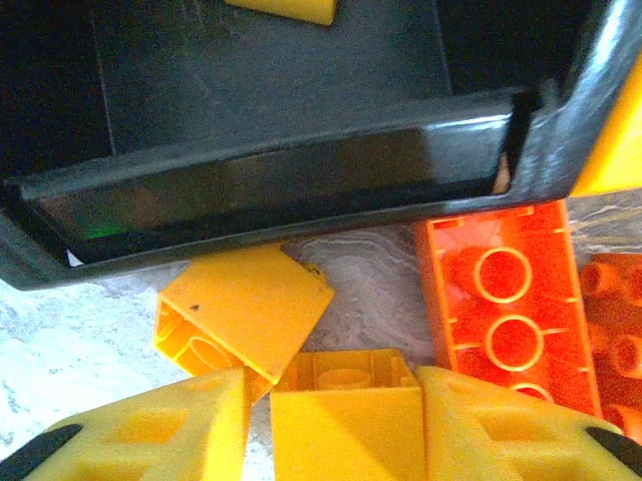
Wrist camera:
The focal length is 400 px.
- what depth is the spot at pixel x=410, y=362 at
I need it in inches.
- Its depth is about 4.4 in.
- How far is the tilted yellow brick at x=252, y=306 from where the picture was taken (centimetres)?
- I'd say 9.2 cm.
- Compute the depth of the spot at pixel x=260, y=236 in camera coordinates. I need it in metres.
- The camera is 0.080 m from the spot at pixel x=260, y=236.
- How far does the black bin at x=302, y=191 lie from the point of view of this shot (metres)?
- The depth is 0.074 m.
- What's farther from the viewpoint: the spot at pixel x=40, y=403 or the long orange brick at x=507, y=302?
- My answer is the spot at pixel x=40, y=403.
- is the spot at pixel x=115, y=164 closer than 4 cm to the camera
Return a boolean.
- false
